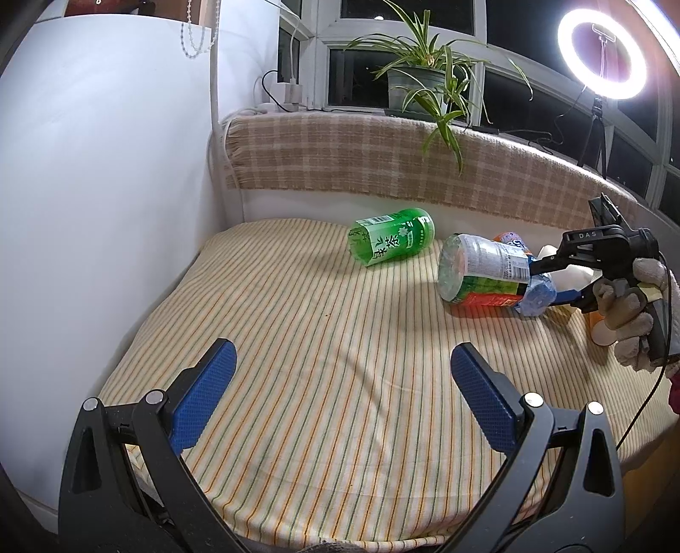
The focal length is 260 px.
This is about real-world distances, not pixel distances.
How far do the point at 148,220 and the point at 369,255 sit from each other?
0.312 meters

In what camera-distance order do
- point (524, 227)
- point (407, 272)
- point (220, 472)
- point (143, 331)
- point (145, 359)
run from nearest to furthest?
point (220, 472)
point (145, 359)
point (143, 331)
point (407, 272)
point (524, 227)

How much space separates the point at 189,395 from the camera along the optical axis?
2.62 inches

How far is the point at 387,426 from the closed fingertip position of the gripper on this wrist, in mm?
109

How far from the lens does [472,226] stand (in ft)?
1.410

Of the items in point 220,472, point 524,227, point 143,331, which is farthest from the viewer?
point 524,227

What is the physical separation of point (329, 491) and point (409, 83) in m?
0.603

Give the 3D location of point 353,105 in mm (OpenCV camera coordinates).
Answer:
(61, -750, 1017)

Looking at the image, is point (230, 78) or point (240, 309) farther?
point (230, 78)

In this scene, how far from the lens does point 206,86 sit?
1.076 feet

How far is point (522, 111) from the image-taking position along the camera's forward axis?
83.5 centimetres

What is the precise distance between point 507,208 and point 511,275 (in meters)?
0.214

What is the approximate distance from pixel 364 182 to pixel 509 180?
0.840 feet

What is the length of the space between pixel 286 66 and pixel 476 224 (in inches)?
27.15

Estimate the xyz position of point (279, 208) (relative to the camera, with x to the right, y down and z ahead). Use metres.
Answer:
(-0.113, -0.118, 0.473)

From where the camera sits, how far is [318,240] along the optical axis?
1.370ft

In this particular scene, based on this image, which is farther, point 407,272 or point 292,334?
point 407,272

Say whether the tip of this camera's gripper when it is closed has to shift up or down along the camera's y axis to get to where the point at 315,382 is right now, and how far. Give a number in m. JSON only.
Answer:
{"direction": "down", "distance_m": 0.062}

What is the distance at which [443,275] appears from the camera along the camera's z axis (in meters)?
0.308

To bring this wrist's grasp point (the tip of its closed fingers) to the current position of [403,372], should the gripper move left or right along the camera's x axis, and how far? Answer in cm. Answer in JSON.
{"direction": "right", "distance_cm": 5.8}

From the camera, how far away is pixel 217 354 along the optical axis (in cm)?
9.0

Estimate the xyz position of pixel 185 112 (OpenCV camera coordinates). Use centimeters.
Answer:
(-24.5, -25.0, 30.3)

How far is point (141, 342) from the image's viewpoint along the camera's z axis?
227 mm

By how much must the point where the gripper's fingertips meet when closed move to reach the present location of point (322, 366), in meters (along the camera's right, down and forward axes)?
(-0.016, 0.052, 0.097)

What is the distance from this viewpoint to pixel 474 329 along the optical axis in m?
0.267

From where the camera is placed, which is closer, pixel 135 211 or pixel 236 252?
pixel 135 211

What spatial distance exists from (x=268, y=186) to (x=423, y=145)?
0.278 meters
